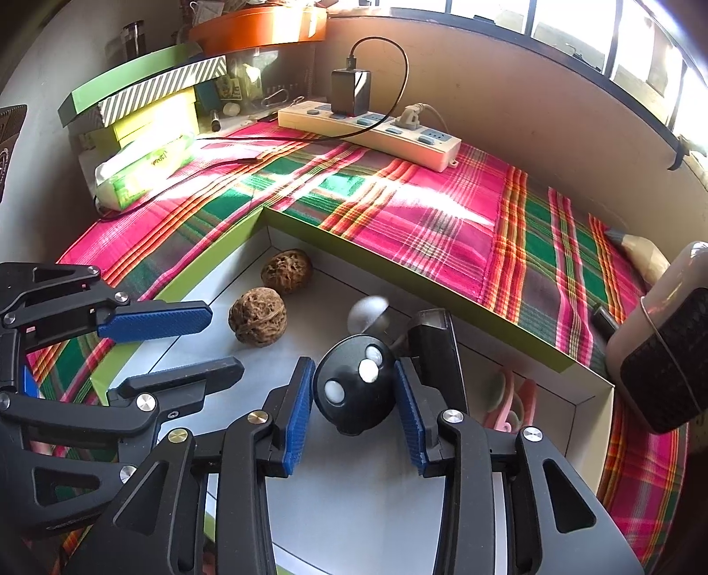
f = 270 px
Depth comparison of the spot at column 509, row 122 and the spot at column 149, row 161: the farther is the spot at column 509, row 122.
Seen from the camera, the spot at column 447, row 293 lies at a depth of 12.7 cm.
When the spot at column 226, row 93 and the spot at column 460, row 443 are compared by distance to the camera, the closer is the spot at column 460, row 443.
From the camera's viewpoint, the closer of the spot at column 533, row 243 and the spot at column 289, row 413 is the spot at column 289, row 413.
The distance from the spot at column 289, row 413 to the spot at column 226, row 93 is 56.5 cm.
